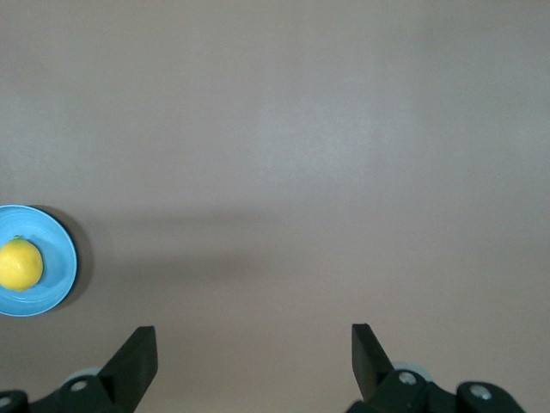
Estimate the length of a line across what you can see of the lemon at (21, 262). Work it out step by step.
True size ≈ 8.7 cm
Endpoints: (21, 238), (21, 291)
Size in pixels = 291 − 238 = 53 px
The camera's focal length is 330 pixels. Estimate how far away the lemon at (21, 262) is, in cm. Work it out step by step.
Distance = focal length × true size / size in pixels = 330 × 8.7 / 53 = 54.2 cm
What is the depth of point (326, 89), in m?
0.581
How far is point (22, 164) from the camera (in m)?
0.580
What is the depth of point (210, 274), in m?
0.608
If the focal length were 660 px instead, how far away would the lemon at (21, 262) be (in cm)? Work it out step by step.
Distance = focal length × true size / size in pixels = 660 × 8.7 / 53 = 108.3 cm
